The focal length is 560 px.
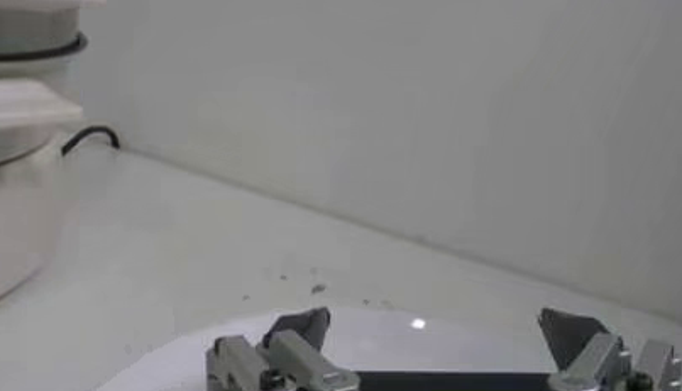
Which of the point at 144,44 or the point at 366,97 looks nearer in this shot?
the point at 366,97

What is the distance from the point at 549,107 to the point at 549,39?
0.061 meters

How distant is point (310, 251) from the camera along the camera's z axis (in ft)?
1.667

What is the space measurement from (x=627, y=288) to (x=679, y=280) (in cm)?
4.9

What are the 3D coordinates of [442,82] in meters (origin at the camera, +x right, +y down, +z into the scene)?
(0.098, -0.108, 0.521)

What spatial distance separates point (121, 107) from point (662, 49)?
55.4cm

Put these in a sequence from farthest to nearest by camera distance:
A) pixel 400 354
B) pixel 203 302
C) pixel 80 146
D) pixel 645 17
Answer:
pixel 80 146 → pixel 645 17 → pixel 203 302 → pixel 400 354

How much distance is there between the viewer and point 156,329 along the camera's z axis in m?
0.364

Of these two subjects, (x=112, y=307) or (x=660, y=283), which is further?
(x=660, y=283)

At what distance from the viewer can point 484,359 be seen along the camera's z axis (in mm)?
359

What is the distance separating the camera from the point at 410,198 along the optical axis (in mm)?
563

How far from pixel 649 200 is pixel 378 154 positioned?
0.867 feet

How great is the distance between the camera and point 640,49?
456mm

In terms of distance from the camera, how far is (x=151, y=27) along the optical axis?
23.80 inches

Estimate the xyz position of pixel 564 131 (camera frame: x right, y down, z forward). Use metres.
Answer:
(0.209, -0.060, 0.495)

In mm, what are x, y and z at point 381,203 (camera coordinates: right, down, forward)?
(44, 9, 574)

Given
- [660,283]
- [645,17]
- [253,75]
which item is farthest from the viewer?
[253,75]

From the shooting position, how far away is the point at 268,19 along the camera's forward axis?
0.563 m

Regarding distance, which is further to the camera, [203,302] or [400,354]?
[203,302]

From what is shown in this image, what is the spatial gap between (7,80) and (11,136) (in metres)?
0.035

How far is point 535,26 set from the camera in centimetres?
48.0

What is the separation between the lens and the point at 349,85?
0.552m

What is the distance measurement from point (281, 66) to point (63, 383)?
35.8cm
